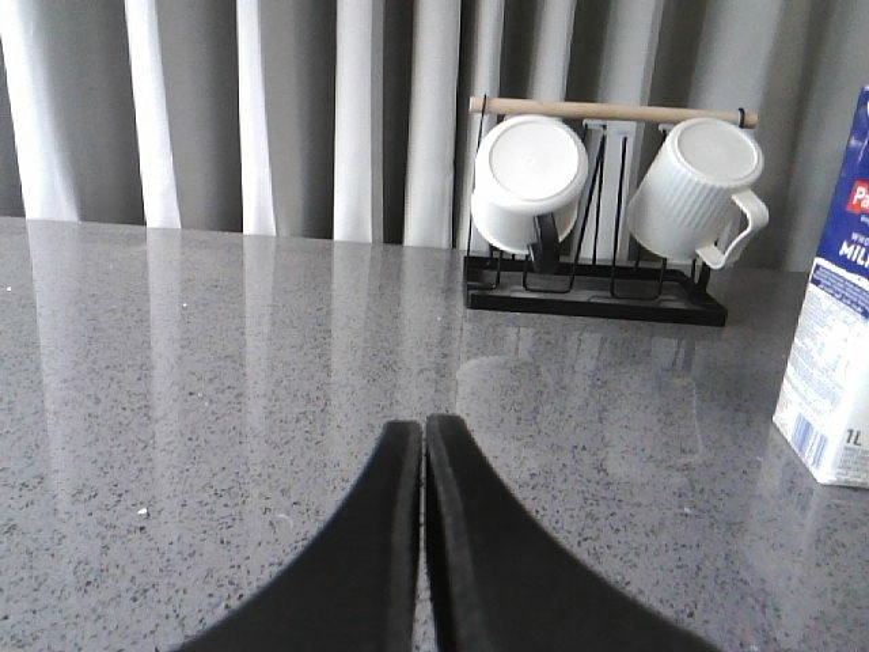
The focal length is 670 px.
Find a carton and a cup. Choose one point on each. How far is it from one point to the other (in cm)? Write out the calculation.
Carton: pixel (822, 410), depth ≈ 35.7 cm
Cup: pixel (708, 163), depth ≈ 51.3 cm
Offset across the image ≈ 16.2 cm
Depth offset = 51.3 - 35.7 = 15.6 cm
Distance = sqrt(offset across the image^2 + depth offset^2) = sqrt(16.2^2 + 15.6^2) = 22.5 cm
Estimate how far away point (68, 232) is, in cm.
73.3
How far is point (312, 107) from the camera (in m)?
0.762
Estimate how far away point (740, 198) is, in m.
0.505
